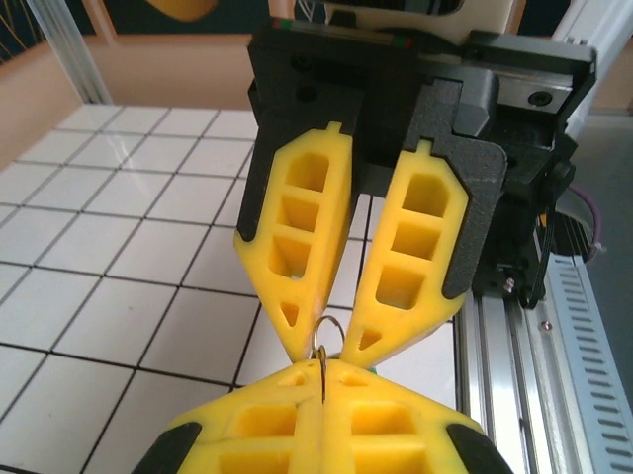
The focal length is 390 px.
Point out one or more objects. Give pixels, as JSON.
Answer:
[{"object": "keyring", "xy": [341, 325]}]

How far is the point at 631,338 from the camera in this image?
36.6 cm

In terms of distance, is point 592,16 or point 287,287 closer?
point 287,287

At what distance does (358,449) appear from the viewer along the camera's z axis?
0.191 feet

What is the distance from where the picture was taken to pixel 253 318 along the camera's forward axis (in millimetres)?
408

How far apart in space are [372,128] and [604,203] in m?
0.503

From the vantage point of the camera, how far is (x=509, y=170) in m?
0.131

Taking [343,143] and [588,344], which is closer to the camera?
[343,143]

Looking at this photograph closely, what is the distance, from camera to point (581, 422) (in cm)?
31.9

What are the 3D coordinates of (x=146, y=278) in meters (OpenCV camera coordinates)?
(-0.196, 0.046, 0.455)

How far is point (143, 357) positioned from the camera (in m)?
0.385

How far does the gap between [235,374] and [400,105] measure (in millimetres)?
319

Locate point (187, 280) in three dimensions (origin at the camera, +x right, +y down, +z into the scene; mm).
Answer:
(-146, 48, 448)

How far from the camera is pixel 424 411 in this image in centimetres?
6.8

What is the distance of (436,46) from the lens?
0.109 m

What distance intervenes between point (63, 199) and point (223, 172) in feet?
0.769

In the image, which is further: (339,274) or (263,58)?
(339,274)

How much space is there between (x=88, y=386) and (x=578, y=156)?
675 mm
